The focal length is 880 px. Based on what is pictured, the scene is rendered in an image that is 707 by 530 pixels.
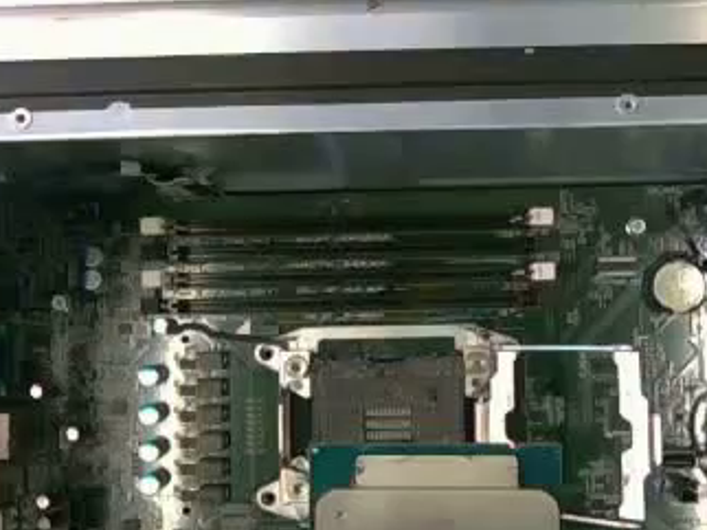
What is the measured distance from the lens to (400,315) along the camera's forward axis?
13.36 inches

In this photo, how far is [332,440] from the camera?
336mm

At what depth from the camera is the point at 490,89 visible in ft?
0.64

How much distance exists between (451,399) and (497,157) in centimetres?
9.8

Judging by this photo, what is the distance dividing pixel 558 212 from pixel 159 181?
6.05 inches

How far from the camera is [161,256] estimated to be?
1.093 feet

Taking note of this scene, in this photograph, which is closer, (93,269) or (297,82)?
(297,82)

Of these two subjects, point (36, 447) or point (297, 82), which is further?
point (36, 447)

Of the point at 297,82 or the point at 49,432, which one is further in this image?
the point at 49,432

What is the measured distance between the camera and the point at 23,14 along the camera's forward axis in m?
0.38

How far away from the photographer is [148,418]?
1.101ft

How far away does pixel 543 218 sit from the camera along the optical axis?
1.068ft

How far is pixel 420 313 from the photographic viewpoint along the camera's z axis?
33.9 centimetres

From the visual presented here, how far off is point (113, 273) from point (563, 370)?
0.18m

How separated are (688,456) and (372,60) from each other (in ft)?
0.68

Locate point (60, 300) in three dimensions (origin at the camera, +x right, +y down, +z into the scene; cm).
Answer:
(-11.5, 1.4, 34.5)

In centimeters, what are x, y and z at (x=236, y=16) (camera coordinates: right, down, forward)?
(-5.0, -10.7, 37.5)

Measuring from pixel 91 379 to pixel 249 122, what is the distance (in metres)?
0.18

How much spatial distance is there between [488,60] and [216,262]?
6.97 inches

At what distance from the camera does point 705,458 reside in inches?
12.64

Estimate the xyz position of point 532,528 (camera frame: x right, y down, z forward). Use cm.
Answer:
(3.2, 4.6, 15.4)
